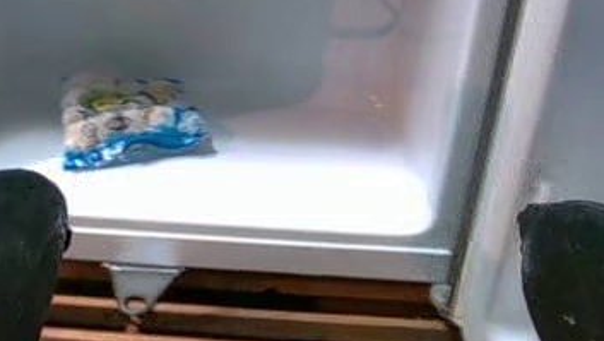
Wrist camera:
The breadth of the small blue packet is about 100 millimeters.
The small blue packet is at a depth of 499 millimeters.
